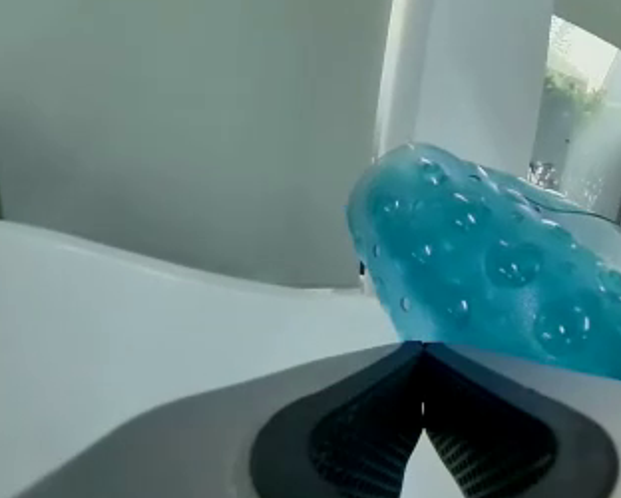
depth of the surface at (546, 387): 62 mm.
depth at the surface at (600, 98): 563 mm.
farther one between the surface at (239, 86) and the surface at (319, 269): The surface at (319, 269).
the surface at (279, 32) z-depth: 417 mm.
